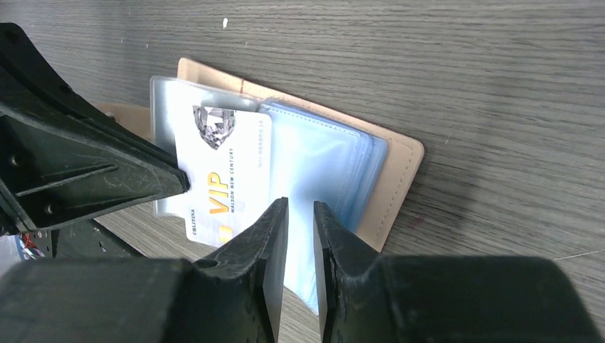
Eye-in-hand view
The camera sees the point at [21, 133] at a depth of 15.0 cm.
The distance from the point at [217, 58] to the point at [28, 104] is 9.5 cm.
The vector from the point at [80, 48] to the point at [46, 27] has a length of 7.5 cm.
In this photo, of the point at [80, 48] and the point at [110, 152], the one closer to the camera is the point at [110, 152].
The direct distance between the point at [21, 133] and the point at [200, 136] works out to 8.6 cm.
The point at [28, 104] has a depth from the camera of 14.4 cm.
